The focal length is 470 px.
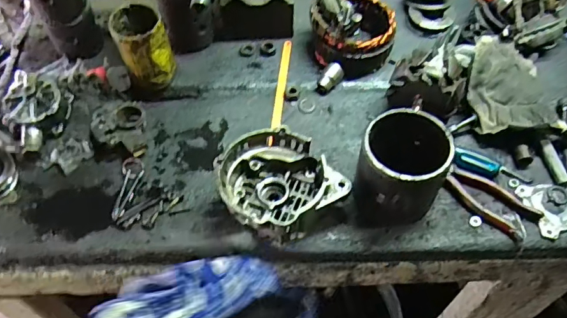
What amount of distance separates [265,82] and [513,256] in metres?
0.45

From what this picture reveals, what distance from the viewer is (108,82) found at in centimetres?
75.1

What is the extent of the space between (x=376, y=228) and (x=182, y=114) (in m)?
0.35

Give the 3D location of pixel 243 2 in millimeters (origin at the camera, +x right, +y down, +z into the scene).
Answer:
(-65, -254, 770)

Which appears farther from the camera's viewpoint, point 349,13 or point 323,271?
point 349,13

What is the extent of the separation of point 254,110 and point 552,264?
48.6 cm

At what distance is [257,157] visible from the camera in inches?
25.52

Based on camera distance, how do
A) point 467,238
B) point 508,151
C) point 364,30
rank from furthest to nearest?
point 364,30 > point 508,151 > point 467,238

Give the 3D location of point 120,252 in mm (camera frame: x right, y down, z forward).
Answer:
(-215, 124, 609)

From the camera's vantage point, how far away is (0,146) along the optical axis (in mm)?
671

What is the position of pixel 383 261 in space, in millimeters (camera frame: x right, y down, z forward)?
(135, 138, 622)

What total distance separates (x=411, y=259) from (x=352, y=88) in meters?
0.29

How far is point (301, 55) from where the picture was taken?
0.80 metres

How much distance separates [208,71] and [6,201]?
1.181 feet

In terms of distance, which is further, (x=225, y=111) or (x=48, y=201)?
(x=225, y=111)

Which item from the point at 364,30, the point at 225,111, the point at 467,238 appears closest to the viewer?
the point at 467,238

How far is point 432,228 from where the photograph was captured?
24.54 inches

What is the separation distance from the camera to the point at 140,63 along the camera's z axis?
2.357ft

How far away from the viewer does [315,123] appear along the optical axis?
72.6 centimetres

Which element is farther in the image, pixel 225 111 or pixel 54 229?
pixel 225 111

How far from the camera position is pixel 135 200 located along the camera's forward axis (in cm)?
65.6

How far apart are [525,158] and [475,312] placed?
11.52 inches

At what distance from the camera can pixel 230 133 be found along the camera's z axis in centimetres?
72.4
